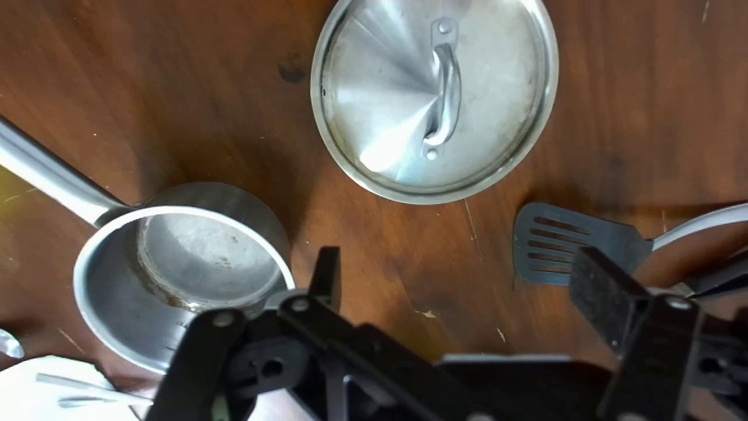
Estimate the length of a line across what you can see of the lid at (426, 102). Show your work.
Real size ≈ 19.6 cm
Edges: (311, 102), (553, 102)
Size in pixels = 553 - 311 = 242 px
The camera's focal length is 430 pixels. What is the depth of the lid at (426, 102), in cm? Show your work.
Depth = focal length · real size / size in pixels = 430 · 19.6 / 242 = 34.8 cm
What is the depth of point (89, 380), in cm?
44.2
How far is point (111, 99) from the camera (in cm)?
32.6
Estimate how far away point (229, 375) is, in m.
0.093
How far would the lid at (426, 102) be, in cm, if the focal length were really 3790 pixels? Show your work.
Depth = focal length · real size / size in pixels = 3790 · 19.6 / 242 = 307.0 cm
